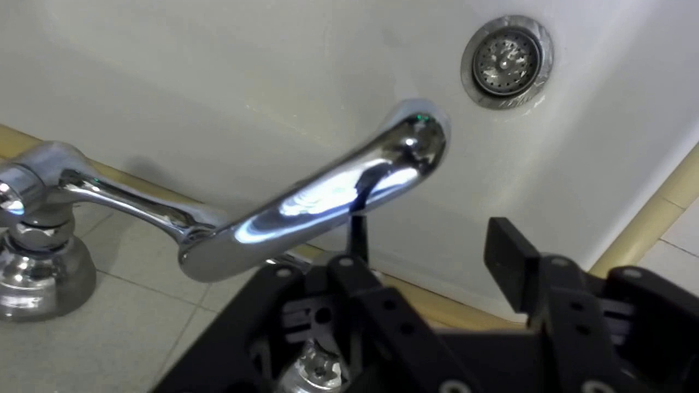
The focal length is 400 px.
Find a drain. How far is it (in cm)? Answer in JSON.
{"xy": [508, 53], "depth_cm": 50.1}
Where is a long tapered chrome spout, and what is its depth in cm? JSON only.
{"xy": [226, 246], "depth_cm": 20.3}
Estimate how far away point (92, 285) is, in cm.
29.1
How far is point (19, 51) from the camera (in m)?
0.444
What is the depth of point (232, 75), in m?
0.514
